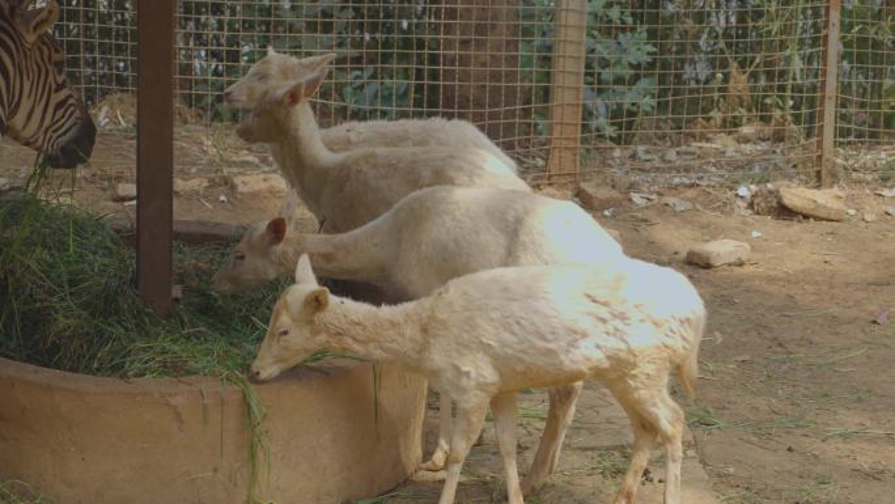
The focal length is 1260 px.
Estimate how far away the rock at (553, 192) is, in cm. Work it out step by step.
Edges: (536, 187), (573, 195)
Actual span ~ 35.0 cm
Span in pixels = sqrt((573 - 536)**2 + (195 - 187)**2) = 38 px
Distance from the camera = focal length * actual span / span in pixels = 1260 * 35.0 / 38 = 1160.5 cm
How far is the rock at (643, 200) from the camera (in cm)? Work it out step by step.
Edges: (628, 197), (657, 200)
Actual span ~ 26.6 cm
Span in pixels = sqrt((657 - 628)**2 + (200 - 197)**2) = 29 px
Distance from the camera = focal length * actual span / span in pixels = 1260 * 26.6 / 29 = 1155.7 cm
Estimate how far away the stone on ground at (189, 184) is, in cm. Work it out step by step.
Edges: (173, 186), (209, 185)
Actual span ~ 31.2 cm
Span in pixels = sqrt((209 - 173)**2 + (186 - 185)**2) = 36 px
Distance from the camera = focal length * actual span / span in pixels = 1260 * 31.2 / 36 = 1092.0 cm
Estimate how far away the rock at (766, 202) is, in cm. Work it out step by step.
Edges: (766, 183), (766, 216)
Actual span ~ 29.2 cm
Span in pixels = 216 - 183 = 33 px
Distance from the camera = focal length * actual span / span in pixels = 1260 * 29.2 / 33 = 1114.9 cm
